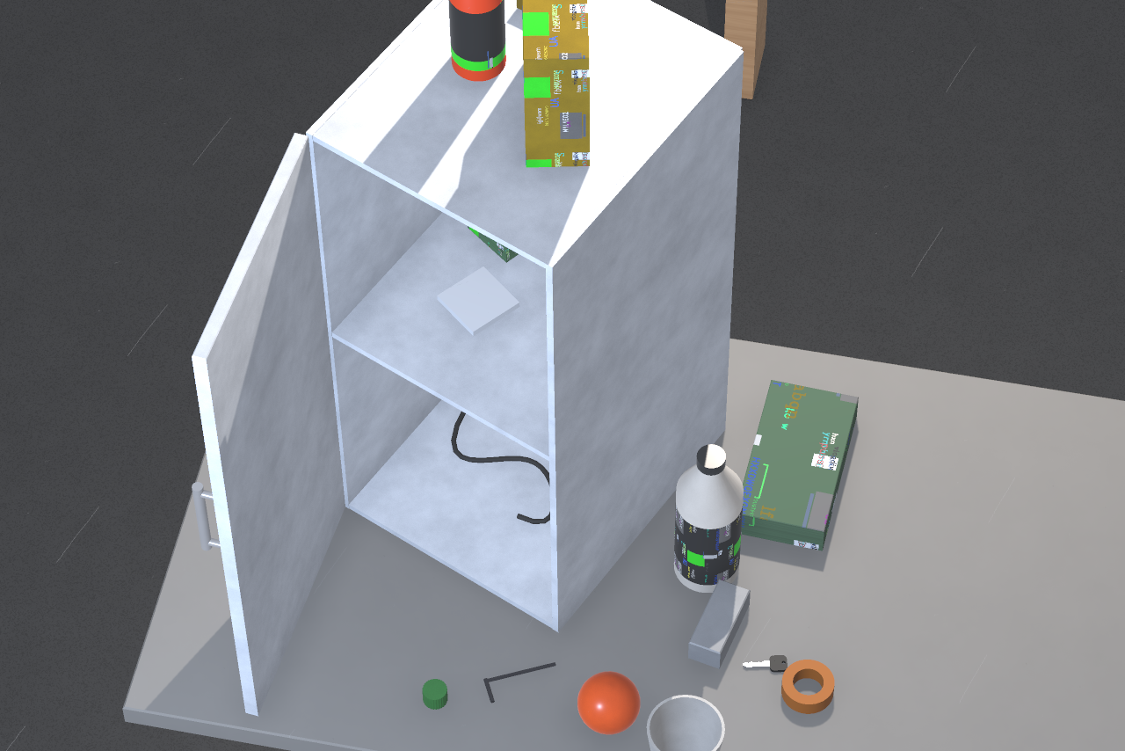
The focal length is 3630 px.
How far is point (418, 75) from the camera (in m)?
3.462
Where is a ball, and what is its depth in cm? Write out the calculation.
Position in the image: (608, 703)
Edges: (581, 688), (636, 716)
Apparent size = sqrt((636 - 581)**2 + (716 - 688)**2) = 62 px
True size ~ 6.4 cm
Distance = focal length * true size / apparent size = 3630 * 6.4 / 62 = 374.7 cm
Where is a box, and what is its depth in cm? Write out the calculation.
Position in the image: (556, 83)
Edges: (524, 84), (589, 82)
Apparent size = sqrt((589 - 524)**2 + (84 - 82)**2) = 65 px
True size ~ 5.9 cm
Distance = focal length * true size / apparent size = 3630 * 5.9 / 65 = 329.5 cm
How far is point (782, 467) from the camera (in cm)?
390.3
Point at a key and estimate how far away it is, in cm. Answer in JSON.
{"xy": [771, 663], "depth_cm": 379.8}
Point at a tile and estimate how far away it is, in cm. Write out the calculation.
Position in the image: (478, 301)
Edges: (454, 316), (502, 286)
Apparent size = sqrt((502 - 454)**2 + (316 - 286)**2) = 57 px
True size ~ 5.9 cm
Distance = focal length * true size / apparent size = 3630 * 5.9 / 57 = 375.7 cm
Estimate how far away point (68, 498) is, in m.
4.879
